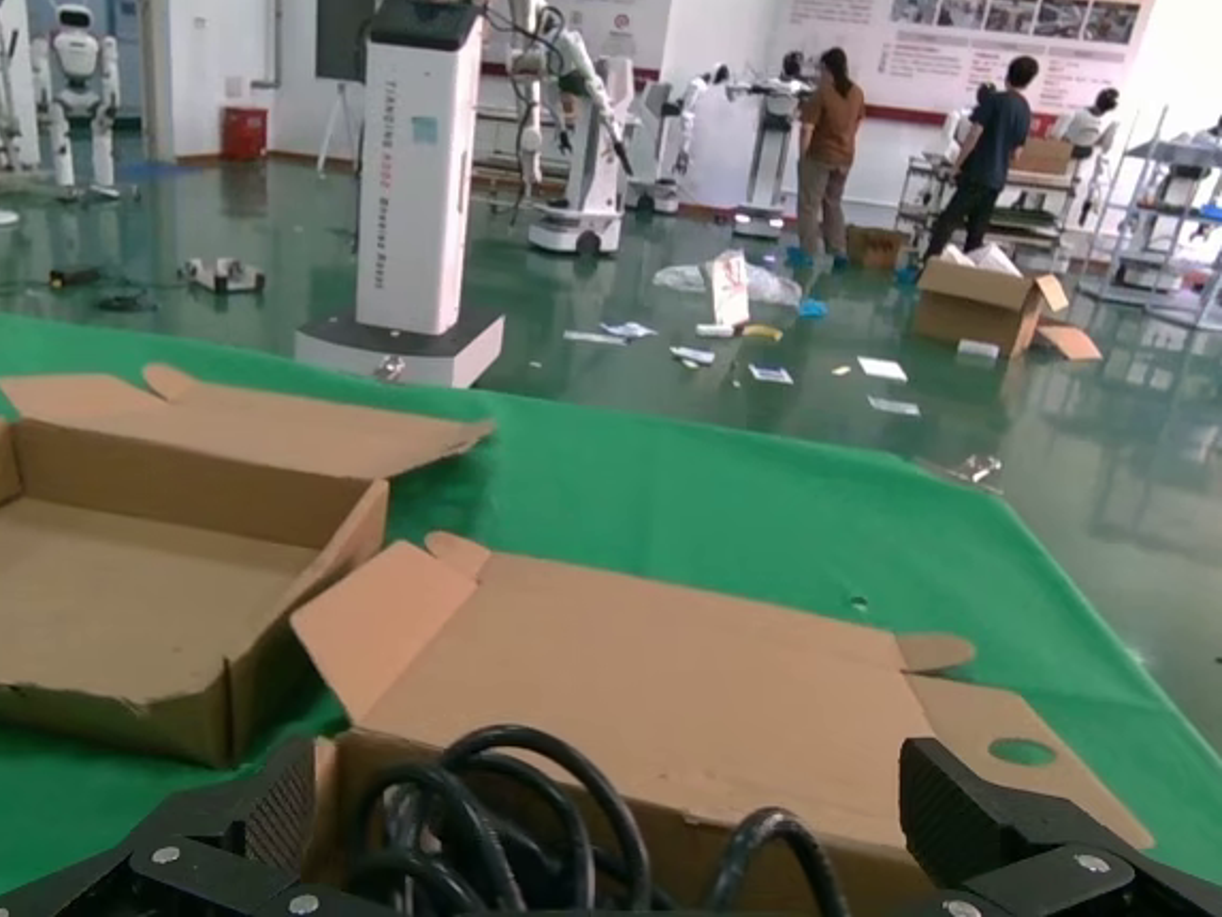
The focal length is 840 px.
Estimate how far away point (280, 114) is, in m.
6.939
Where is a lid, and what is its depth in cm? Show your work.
Pixel: (709, 685)
Endpoints: (295, 627), (1097, 781)
Span in pixels = sqrt((1097 - 295)^2 + (781 - 627)^2) = 817 px
True span ≈ 34.0 cm
Depth = focal length * true span / span in pixels = 840 * 34.0 / 817 = 35.0 cm
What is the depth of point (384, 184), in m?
2.530
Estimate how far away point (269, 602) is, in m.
0.451
